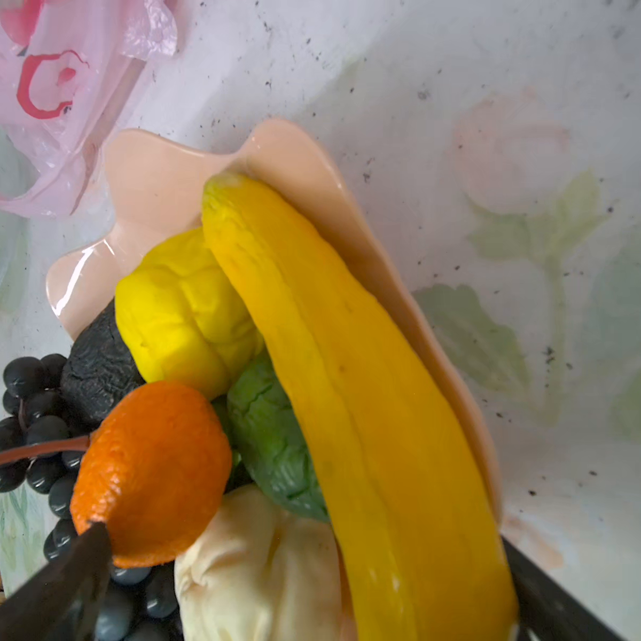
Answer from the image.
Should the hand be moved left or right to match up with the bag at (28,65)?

Left, no doubt.

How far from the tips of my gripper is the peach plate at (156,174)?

Something like 149 millimetres.

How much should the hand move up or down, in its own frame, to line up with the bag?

That's 128 millimetres up, gripper frame.

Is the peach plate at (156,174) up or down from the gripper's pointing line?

Shift up.

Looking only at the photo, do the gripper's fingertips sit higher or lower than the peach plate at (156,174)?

The gripper's fingertips are lower in the photo.

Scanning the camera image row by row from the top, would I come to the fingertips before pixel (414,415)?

No.

